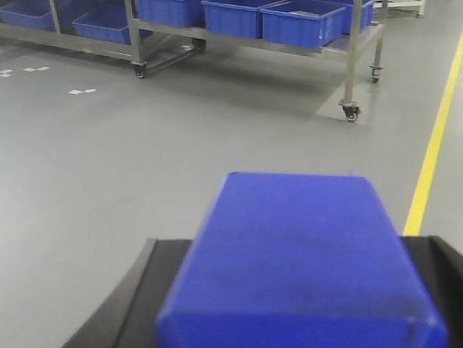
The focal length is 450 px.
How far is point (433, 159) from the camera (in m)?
2.093
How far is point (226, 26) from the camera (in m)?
2.419
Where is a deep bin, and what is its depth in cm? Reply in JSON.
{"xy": [308, 24], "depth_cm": 225.1}
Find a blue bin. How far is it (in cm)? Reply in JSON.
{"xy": [170, 5], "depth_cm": 250.6}
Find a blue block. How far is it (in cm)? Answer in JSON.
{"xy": [298, 284], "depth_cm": 7.5}
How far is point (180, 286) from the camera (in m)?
0.074
